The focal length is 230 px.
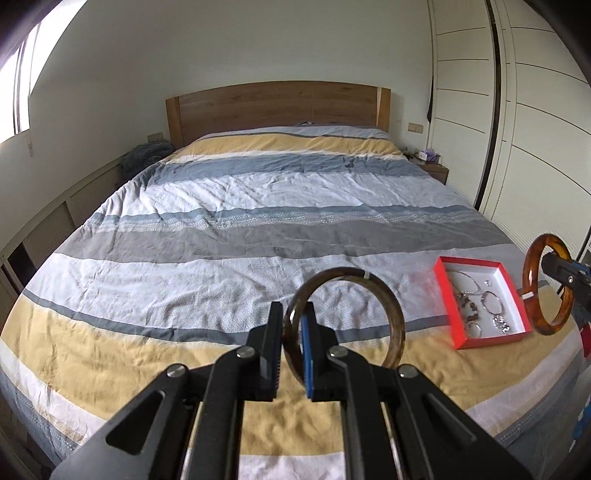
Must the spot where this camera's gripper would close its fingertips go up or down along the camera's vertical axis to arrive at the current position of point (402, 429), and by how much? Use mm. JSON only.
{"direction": "down", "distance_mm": 18}

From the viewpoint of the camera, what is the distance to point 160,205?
0.726 m

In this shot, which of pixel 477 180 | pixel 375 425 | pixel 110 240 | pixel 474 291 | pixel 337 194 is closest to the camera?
pixel 375 425

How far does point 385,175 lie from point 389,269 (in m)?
0.695

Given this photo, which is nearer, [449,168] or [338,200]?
[338,200]

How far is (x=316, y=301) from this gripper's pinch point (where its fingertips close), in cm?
27.0

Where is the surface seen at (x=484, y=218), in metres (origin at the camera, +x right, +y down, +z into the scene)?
(0.752, -0.119, 0.644)

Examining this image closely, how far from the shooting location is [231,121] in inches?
61.35

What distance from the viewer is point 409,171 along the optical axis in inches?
40.80

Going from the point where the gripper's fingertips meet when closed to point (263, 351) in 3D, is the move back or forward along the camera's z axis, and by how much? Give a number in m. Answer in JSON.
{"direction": "back", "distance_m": 0.051}

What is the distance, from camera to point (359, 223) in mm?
599

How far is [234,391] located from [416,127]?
2326 mm

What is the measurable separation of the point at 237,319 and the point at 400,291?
0.303 m

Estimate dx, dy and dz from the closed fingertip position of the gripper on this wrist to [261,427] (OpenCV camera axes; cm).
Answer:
(-3.8, 18.7, 8.5)

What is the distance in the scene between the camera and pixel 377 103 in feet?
4.938

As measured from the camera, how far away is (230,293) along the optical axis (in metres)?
0.396

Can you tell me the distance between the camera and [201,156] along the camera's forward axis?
1.238 metres

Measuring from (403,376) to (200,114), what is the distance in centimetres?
199.1

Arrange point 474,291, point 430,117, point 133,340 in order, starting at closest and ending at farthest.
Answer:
point 133,340 < point 474,291 < point 430,117

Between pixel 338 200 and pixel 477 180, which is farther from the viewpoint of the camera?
pixel 477 180

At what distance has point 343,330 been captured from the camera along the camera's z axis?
0.341m

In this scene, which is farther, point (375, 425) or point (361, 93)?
point (361, 93)

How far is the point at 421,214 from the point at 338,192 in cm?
30.0

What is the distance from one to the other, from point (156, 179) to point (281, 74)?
1.249 m

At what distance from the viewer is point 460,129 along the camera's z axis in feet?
4.100

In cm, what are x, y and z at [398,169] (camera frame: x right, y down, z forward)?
(56.8, -42.6, 107.0)

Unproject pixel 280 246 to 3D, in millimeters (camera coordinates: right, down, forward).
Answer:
(-28, -6, 511)
